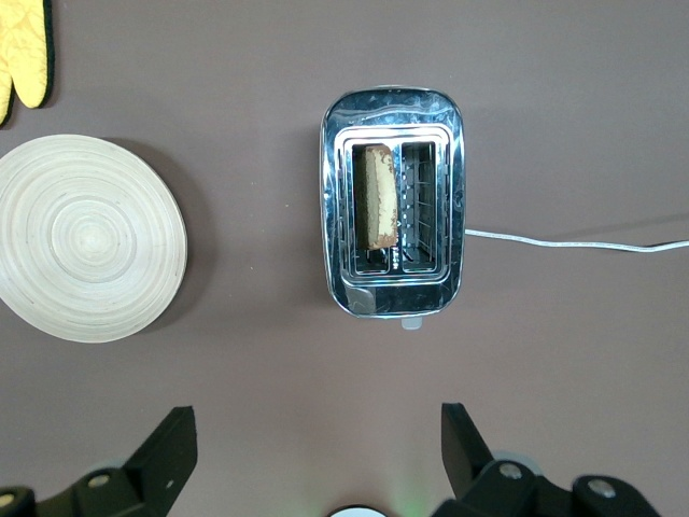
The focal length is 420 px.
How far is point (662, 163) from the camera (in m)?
0.61
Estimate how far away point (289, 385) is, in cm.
67.7
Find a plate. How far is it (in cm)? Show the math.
Position in the image: (94, 236)
Endpoints: (93, 138), (93, 341)
Apparent size = 341 - 138 = 203 px
Physical size ≈ 30.0 cm
Depth = focal length × physical size / apparent size = 420 × 30.0 / 203 = 62.1 cm
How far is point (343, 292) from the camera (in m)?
0.46
